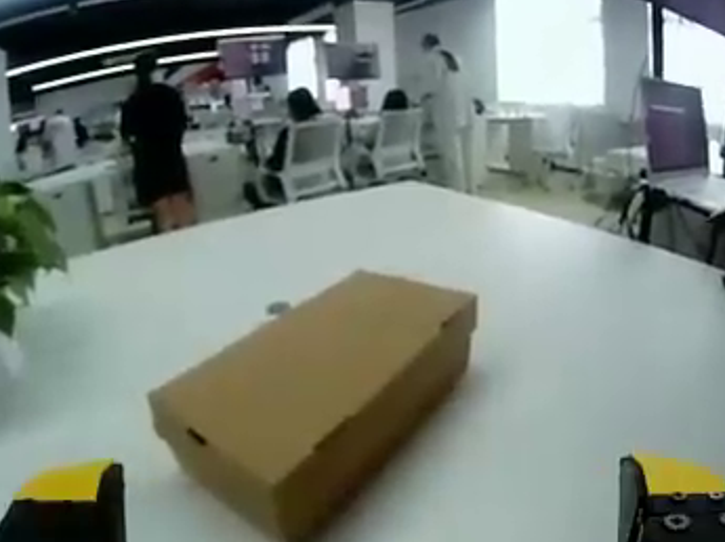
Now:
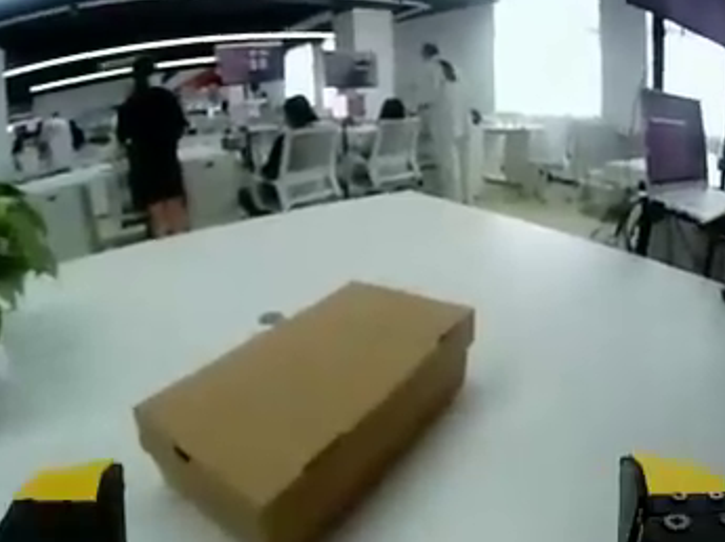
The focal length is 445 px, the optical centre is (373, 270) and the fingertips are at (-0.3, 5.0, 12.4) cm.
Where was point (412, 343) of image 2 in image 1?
[415, 330]
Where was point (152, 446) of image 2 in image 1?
[166, 431]
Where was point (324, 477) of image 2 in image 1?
[331, 459]
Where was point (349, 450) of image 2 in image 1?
[355, 434]
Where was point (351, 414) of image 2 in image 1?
[357, 399]
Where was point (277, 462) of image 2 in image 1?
[287, 444]
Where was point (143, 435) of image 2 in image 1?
[158, 422]
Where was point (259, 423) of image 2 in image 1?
[268, 407]
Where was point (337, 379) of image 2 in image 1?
[342, 364]
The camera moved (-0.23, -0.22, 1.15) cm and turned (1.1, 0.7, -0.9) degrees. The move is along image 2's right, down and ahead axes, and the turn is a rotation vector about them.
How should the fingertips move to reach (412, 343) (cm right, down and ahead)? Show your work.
In image 1: (415, 330)
Lens distortion: small
Without the rotation = (415, 330) rotated by (-1.1, -0.7, 0.9) degrees = (409, 339)
Shift in y = 339 − 343 = -4 px, too small to triangulate
Depth by eye ≈ 39.1 cm
Right of the camera = (x − centre x) × depth ÷ focal length = (412 − 373) × 39.1 ÷ 445 = 3.4 cm
Down from the camera = (y − centre y) × depth ÷ focal length = (343 − 270) × 39.1 ÷ 445 = 6.4 cm
Offset = (right, down, depth) − fingertips = (3.4, 6.4, 39.1) − (-0.3, 5.0, 12.4) = (3.7, 1.4, 26.7) cm
Is that point where the fingertips would close? no
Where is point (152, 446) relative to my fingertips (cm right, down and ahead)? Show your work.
In image 1: (166, 431)
Lens distortion: too large to triangulate
Depth by eye ≈ 30.3 cm
Right of the camera ≈ -17.6 cm
Down from the camera ≈ 14.1 cm
Offset = (right, down, depth) − fingertips = (-17.6, 14.1, 30.3) − (-0.3, 5.0, 12.4) = (-17.3, 9.1, 17.9) cm
Is that point where the fingertips would close? no
